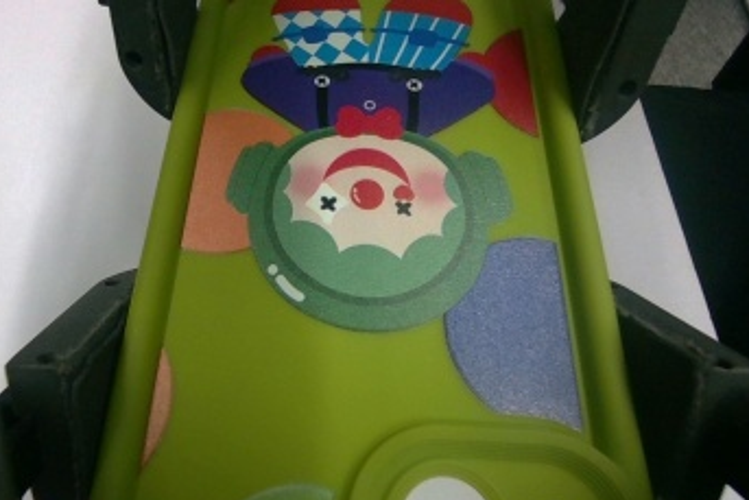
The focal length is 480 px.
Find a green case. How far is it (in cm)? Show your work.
Position in the image: (372, 370)
Opposite edges: (143, 262), (603, 262)
Size in the image = 603 - 143 = 460 px
Actual size: about 6.6 cm
Distance = focal length * actual size / size in the image = 480 * 6.6 / 460 = 6.9 cm
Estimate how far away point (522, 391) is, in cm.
6.2
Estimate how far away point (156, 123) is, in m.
0.221
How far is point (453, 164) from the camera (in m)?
0.074
